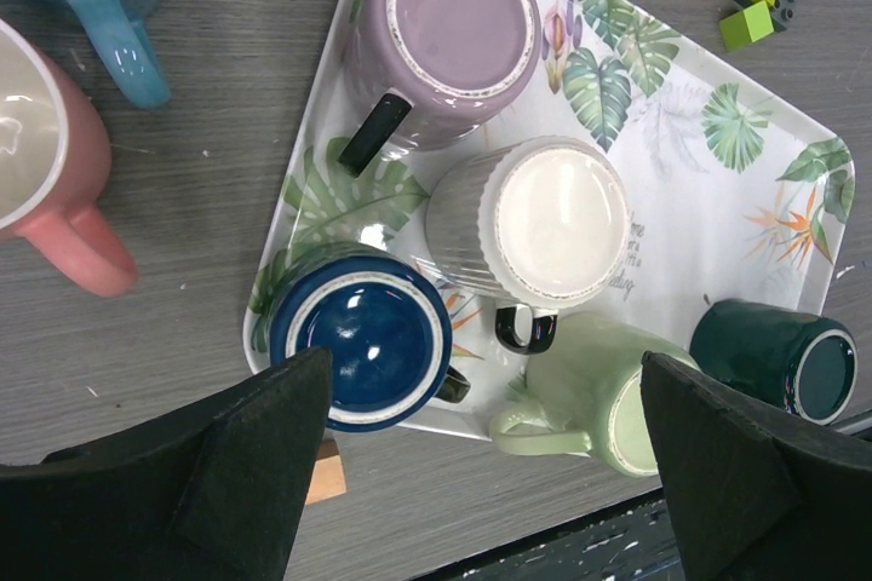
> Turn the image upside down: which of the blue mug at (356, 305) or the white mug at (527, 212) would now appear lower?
The white mug.
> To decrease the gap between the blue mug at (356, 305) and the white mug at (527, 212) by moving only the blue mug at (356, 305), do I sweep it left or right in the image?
Right.
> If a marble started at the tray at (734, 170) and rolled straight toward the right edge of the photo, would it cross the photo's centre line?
No.
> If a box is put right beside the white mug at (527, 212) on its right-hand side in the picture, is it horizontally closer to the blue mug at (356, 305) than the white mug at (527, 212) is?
No.
